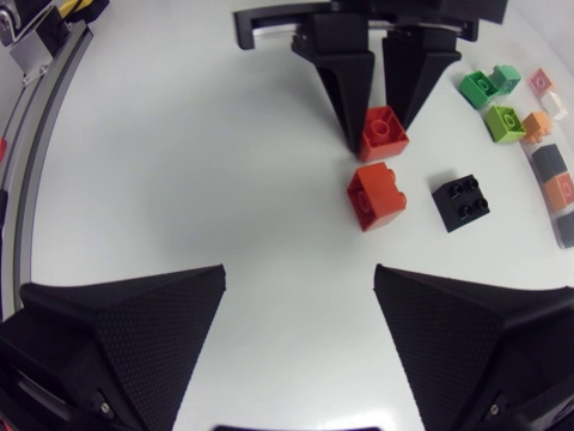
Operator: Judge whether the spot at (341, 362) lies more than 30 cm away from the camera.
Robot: No.
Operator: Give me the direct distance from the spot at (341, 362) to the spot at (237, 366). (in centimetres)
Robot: I'd say 6 cm.
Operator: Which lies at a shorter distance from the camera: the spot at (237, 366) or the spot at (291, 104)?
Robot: The spot at (237, 366) is the nearer one.
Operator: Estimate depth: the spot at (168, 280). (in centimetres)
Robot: Estimated at 7 cm.
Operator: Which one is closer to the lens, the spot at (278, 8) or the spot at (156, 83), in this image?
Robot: It's the spot at (278, 8).
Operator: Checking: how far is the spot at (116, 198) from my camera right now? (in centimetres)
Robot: Looks like 18 cm.
